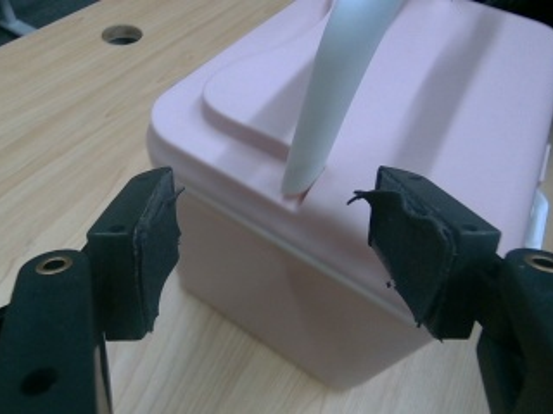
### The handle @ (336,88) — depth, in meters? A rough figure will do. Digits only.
0.10

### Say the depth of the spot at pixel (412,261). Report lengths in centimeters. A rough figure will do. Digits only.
9

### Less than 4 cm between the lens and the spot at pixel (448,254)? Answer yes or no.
No.

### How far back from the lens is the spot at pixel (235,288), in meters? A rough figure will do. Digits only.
0.21

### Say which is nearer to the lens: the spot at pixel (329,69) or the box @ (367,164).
spot at pixel (329,69)

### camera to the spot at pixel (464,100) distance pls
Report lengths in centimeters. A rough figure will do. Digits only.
19

